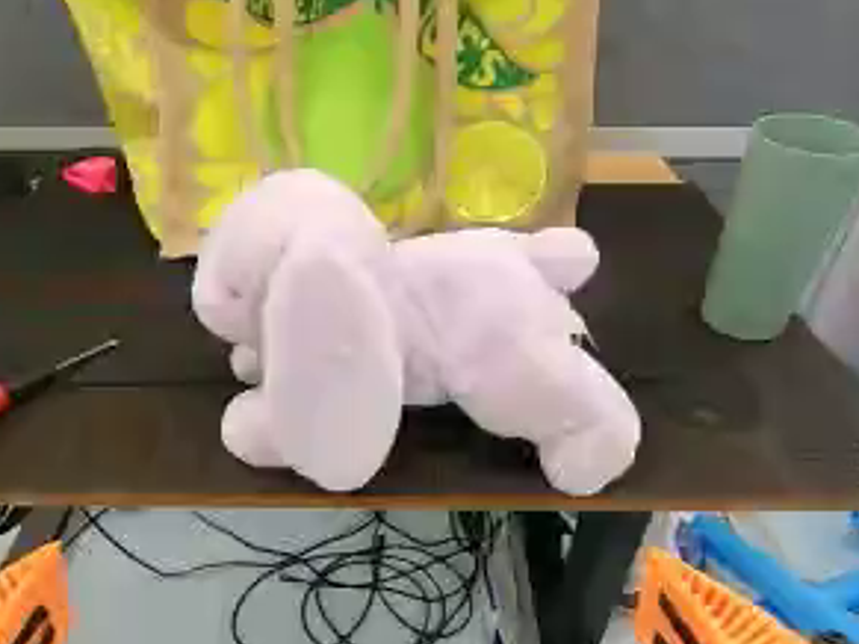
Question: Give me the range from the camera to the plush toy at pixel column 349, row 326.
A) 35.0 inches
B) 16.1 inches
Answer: B) 16.1 inches

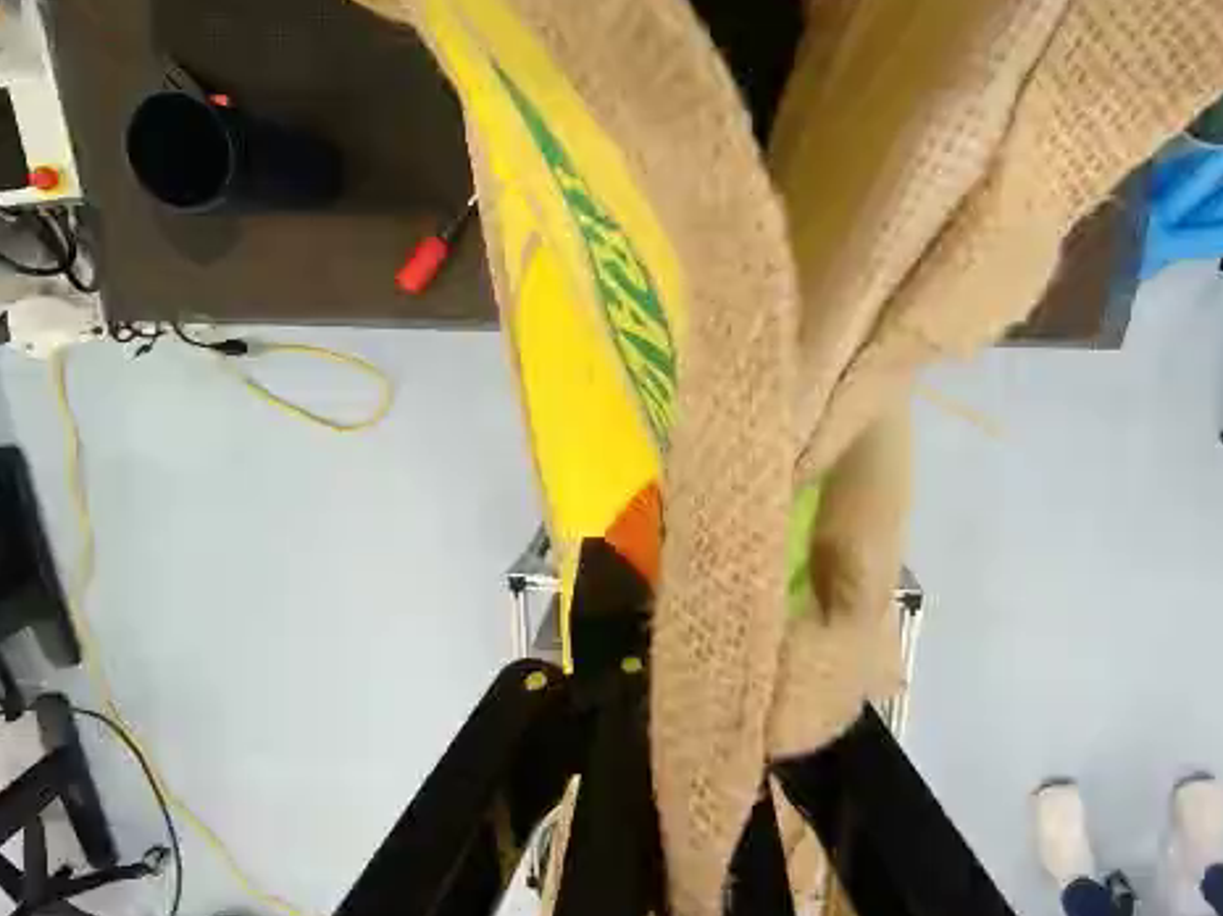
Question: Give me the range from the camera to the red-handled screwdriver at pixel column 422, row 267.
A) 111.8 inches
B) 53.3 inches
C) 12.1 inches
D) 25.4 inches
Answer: D) 25.4 inches

